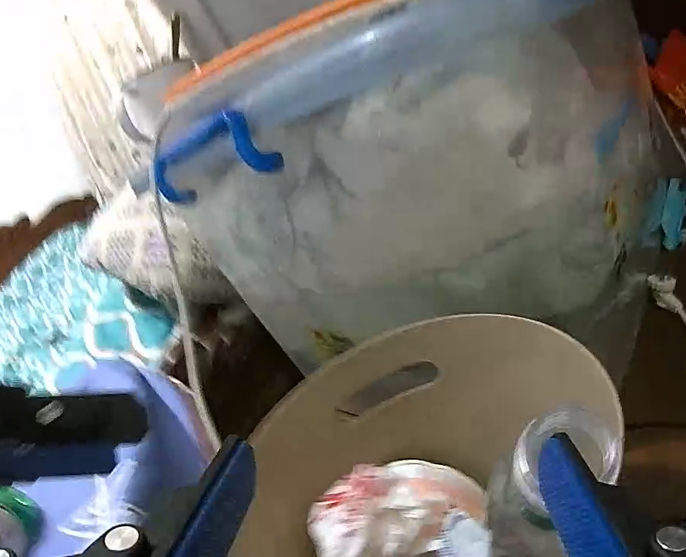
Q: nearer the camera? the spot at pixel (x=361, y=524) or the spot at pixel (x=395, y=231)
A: The spot at pixel (x=361, y=524)
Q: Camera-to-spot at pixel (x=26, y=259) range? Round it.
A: Around 77 inches
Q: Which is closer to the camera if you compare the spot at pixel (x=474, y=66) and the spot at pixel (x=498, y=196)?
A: The spot at pixel (x=474, y=66)
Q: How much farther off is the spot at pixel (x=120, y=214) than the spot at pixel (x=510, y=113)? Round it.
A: Around 16 inches
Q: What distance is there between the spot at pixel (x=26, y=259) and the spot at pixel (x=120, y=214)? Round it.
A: Around 70 inches
